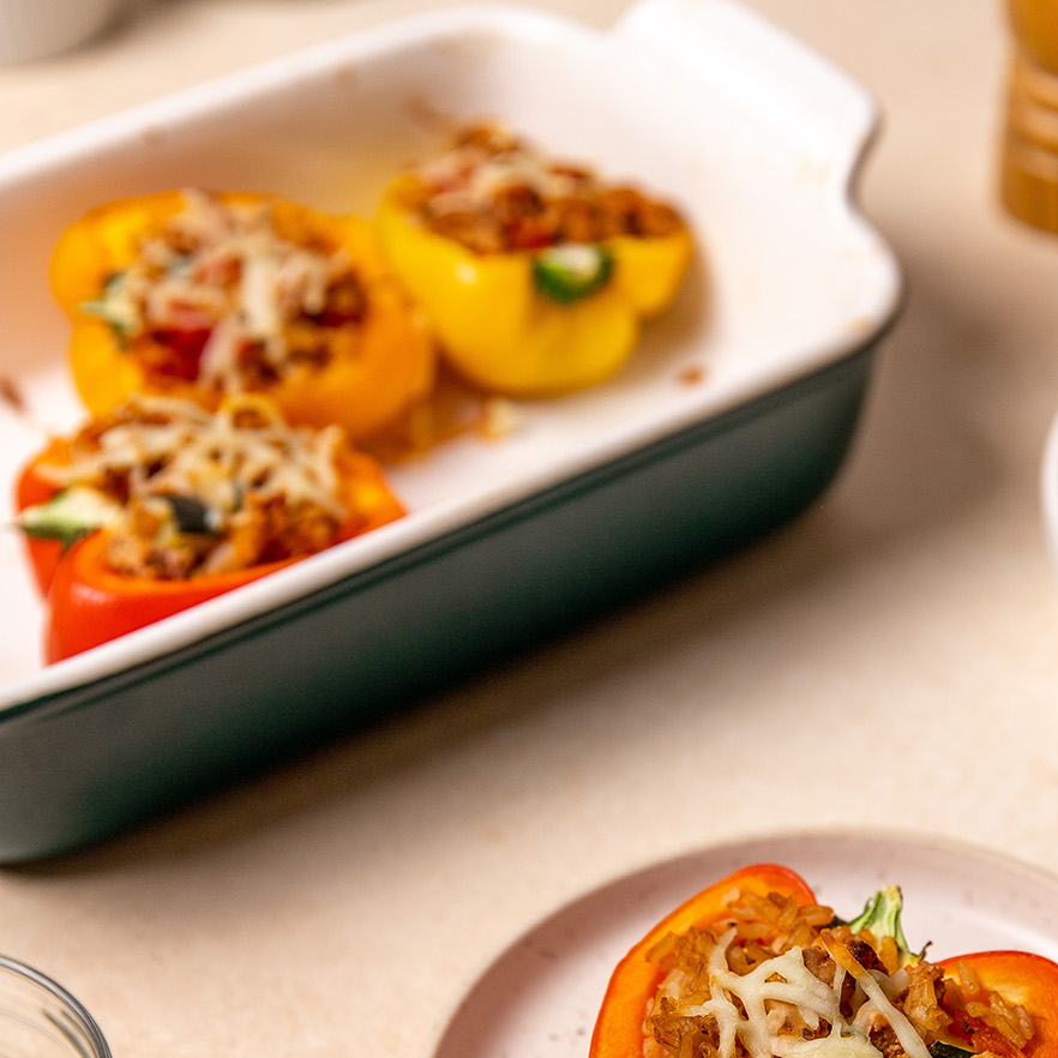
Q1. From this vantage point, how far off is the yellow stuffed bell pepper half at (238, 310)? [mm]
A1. 735

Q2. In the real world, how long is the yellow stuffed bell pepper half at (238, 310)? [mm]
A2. 106

